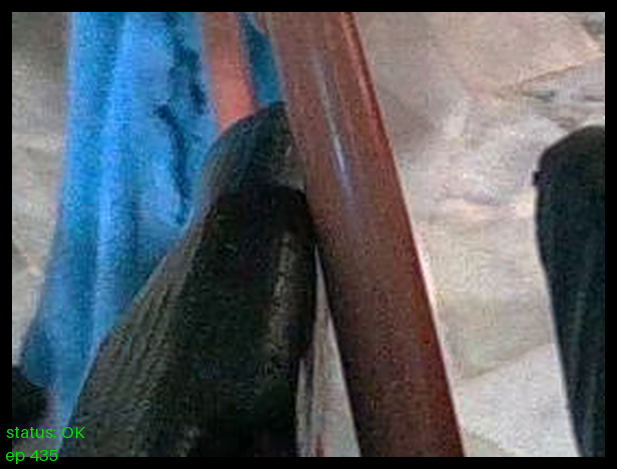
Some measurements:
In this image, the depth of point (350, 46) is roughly 81 millimetres.
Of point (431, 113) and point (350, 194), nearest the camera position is point (350, 194).
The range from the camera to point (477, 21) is 1059 millimetres.
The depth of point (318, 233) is 80 millimetres.
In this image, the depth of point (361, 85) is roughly 82 millimetres.
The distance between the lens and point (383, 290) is 78 millimetres.
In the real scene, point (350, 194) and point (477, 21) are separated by 1034 millimetres, point to point.
